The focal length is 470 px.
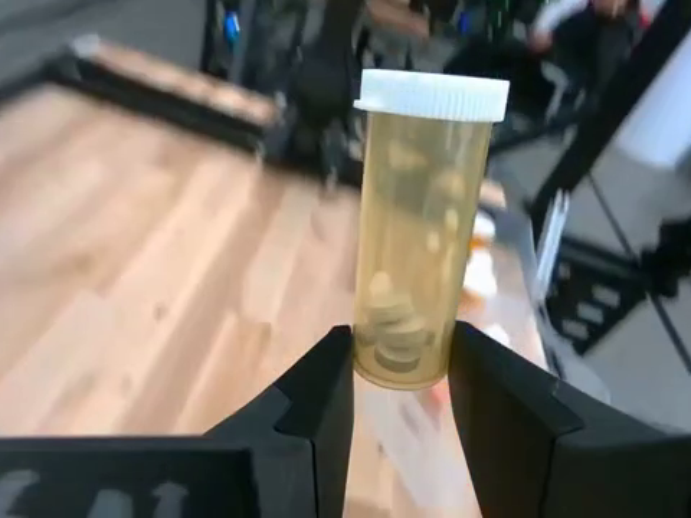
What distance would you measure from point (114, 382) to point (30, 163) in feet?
1.020

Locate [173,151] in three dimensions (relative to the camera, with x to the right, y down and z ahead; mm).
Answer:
(-232, -145, 636)

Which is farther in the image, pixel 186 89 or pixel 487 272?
pixel 186 89

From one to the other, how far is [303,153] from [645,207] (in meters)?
3.537

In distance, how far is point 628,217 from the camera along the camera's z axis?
313.6 centimetres

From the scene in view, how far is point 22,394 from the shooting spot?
1.130 ft

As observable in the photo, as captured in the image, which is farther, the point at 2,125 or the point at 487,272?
the point at 2,125

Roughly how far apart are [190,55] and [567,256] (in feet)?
9.714

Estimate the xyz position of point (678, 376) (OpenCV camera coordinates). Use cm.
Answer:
(149.9, 52.7, 203.9)

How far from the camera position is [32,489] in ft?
0.121

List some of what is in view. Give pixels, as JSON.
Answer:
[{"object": "yellowish clear medicine bottle", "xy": [423, 229]}]

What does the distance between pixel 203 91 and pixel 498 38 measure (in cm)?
183.9

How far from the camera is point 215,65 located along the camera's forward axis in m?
2.590

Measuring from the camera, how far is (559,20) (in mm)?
2274

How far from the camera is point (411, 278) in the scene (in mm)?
93

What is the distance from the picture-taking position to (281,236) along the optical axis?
573 millimetres

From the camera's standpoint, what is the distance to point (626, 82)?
1.843 ft
